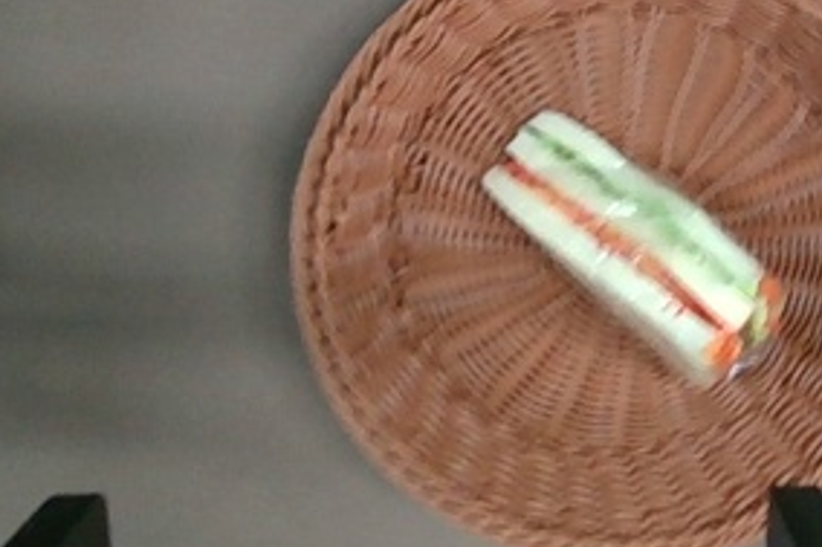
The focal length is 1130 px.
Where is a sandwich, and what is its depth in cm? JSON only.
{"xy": [632, 250], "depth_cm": 45.2}
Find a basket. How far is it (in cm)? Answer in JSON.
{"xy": [406, 325], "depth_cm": 53.6}
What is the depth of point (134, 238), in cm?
54.1
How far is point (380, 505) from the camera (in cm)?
56.9
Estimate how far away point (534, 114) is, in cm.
52.4
